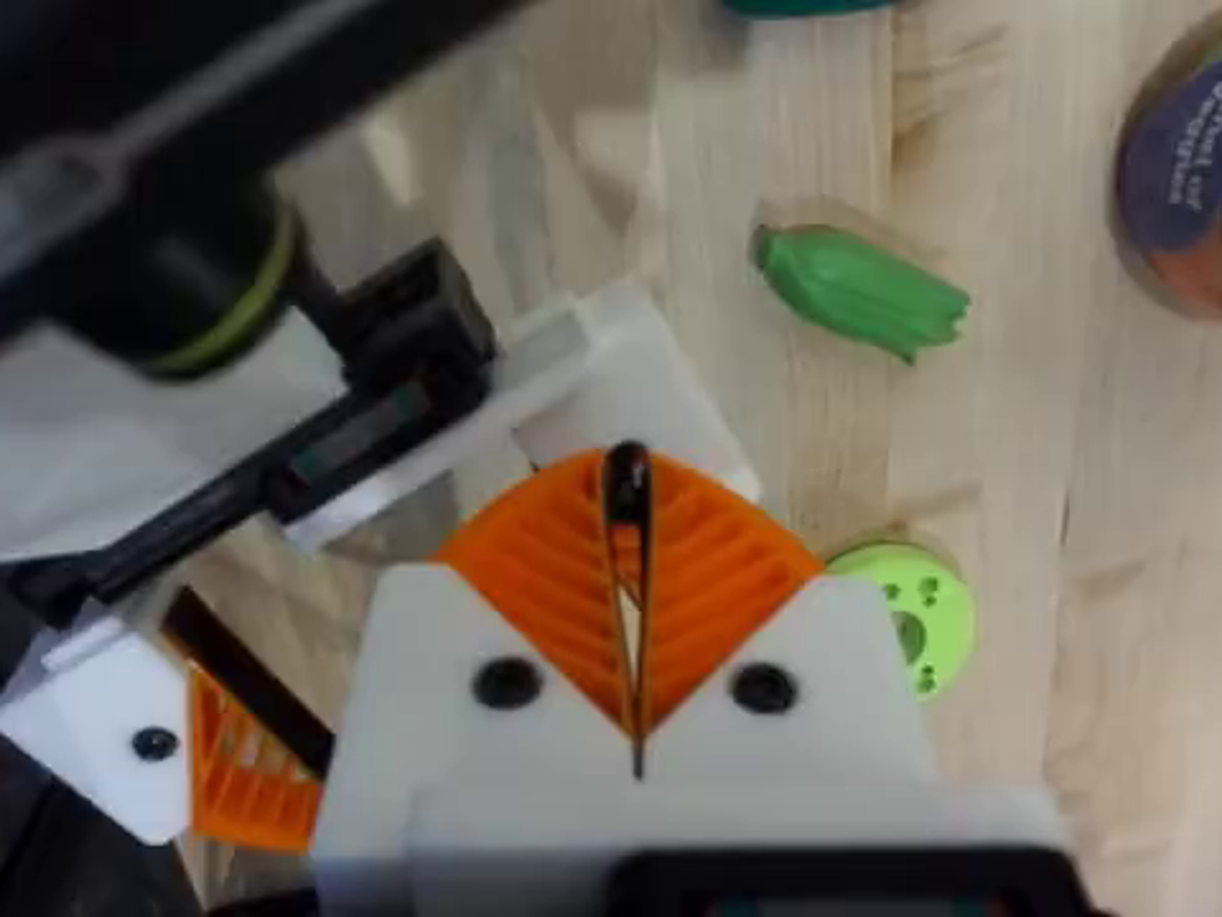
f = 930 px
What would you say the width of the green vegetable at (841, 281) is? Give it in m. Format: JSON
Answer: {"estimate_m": 0.034}
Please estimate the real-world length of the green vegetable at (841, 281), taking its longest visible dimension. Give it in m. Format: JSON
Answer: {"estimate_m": 0.089}
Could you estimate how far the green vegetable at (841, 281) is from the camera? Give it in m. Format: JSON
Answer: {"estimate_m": 0.351}
